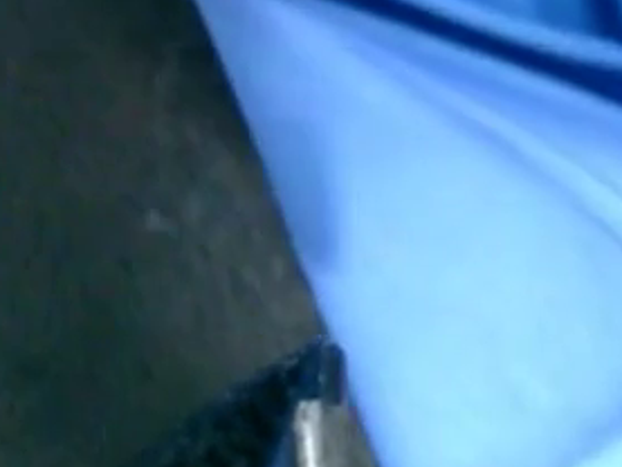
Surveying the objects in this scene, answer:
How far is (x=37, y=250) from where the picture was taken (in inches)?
6.31

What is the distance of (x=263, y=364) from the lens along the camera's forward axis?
168 millimetres

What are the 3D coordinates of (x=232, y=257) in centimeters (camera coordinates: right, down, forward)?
(-1.2, 0.4, 15.8)

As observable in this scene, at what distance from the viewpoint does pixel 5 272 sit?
0.534 ft

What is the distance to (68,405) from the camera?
17.4cm

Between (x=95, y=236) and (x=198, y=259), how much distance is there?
16 mm

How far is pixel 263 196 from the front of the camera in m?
0.153

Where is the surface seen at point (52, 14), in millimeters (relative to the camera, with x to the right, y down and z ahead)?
(-35, -30, 142)

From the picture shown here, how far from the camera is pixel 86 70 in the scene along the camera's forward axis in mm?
146

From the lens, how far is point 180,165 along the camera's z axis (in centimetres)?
15.2

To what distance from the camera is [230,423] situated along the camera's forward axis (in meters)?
0.115

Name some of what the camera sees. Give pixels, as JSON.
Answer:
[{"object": "blue shirt", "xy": [573, 25]}]
